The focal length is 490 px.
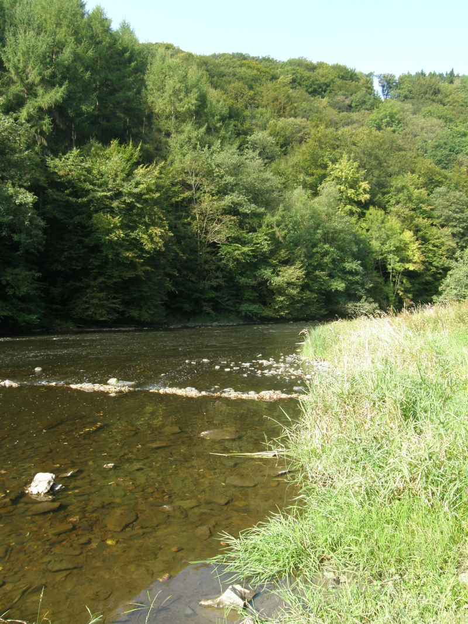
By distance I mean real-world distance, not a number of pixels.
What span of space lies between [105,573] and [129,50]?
55807 millimetres

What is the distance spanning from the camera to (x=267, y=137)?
6725cm

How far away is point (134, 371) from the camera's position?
14.2 meters

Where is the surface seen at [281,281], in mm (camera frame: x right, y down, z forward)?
(4032, -2622, 41062)

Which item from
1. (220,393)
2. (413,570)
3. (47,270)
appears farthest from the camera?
(47,270)

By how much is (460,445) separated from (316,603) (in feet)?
7.03

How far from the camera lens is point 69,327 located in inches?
1121

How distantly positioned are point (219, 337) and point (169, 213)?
1575 centimetres

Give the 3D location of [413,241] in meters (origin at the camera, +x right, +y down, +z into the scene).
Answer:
(22.01, -8.59, 59.41)

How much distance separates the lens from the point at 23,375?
13.2 metres

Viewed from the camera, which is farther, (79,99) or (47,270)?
(79,99)

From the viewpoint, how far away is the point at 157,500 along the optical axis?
5.55 m

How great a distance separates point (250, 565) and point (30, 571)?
6.15 ft

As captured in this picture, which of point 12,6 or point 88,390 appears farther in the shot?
point 12,6

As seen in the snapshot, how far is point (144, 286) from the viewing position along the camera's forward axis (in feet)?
107

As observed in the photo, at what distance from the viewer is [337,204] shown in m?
53.1

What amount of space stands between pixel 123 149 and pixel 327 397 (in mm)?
31259

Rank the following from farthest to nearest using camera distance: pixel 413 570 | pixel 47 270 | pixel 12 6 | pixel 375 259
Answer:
1. pixel 375 259
2. pixel 12 6
3. pixel 47 270
4. pixel 413 570

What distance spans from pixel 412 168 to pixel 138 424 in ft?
240

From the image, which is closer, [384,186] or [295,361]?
[295,361]

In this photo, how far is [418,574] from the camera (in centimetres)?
353

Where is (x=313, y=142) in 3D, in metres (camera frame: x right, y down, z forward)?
(11.44, -24.30, 69.56)

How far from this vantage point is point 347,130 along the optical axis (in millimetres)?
75375
